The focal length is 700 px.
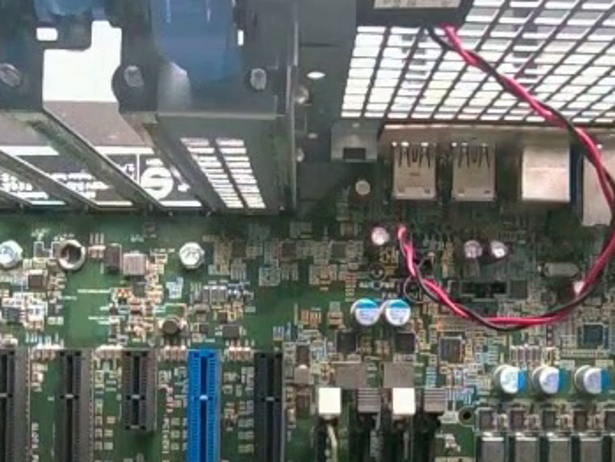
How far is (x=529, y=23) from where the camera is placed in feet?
0.429

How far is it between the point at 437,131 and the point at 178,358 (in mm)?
106

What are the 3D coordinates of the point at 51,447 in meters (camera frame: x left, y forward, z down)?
(0.082, 0.216, 0.069)

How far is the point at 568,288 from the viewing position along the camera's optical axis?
22.0 cm

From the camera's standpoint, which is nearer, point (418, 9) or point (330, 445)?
point (418, 9)

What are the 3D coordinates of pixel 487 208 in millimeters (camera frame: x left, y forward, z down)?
(-58, 226, -7)

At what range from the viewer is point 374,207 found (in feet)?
0.744

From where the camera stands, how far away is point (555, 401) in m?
0.219

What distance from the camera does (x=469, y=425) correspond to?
8.58 inches

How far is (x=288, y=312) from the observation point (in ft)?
0.731

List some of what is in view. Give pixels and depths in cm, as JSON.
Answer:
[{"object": "motherboard", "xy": [330, 409], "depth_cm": 19.9}]

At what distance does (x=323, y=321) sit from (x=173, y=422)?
0.190 feet

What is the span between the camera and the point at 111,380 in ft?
0.720

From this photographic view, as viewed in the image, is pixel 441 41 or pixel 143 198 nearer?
pixel 441 41

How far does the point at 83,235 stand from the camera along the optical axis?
0.226m

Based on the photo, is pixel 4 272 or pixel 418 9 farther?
pixel 4 272

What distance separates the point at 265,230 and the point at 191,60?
119 millimetres

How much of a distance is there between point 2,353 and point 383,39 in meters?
0.149
